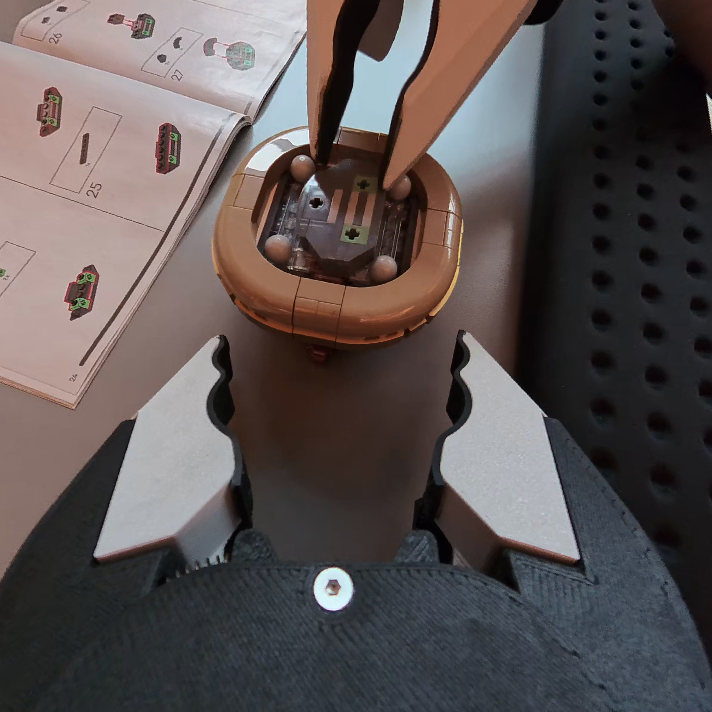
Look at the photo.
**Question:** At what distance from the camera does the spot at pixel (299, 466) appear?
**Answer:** Around 14.4 centimeters.

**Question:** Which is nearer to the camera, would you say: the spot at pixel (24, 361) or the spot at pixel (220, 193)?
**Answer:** The spot at pixel (24, 361).

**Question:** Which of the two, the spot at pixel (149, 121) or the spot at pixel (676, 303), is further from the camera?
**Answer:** The spot at pixel (149, 121) lies farther out.

